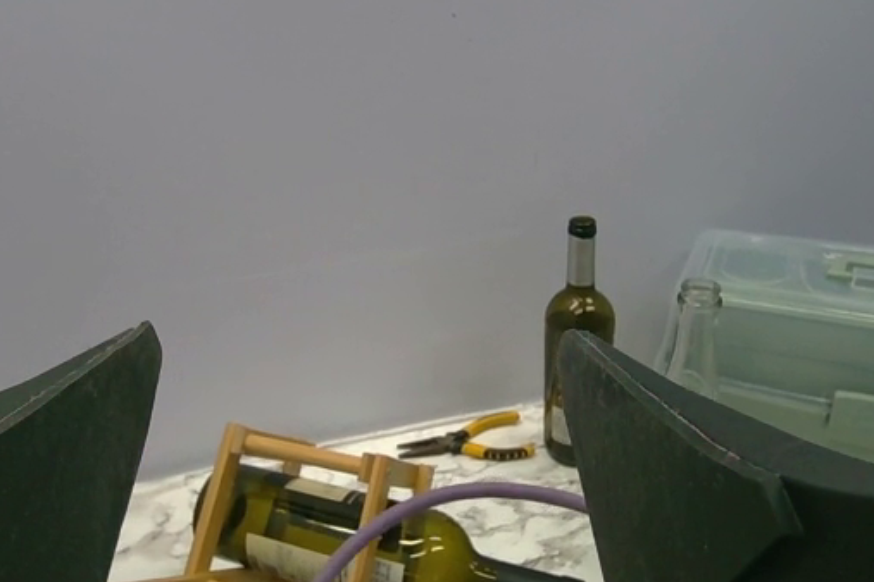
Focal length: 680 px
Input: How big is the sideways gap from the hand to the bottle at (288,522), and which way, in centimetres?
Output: 6.9 centimetres left.
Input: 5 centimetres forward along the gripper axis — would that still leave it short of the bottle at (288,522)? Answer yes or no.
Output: Yes.
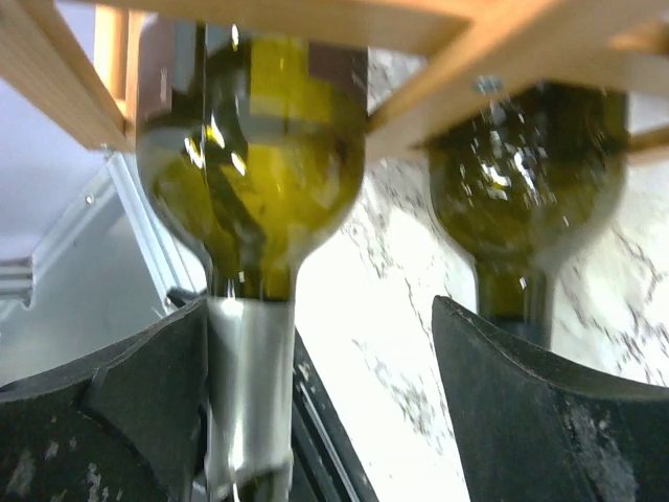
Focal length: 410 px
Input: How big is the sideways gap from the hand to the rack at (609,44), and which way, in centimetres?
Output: 6.0 centimetres right.
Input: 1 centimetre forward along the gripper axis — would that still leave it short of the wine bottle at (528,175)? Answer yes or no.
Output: Yes.
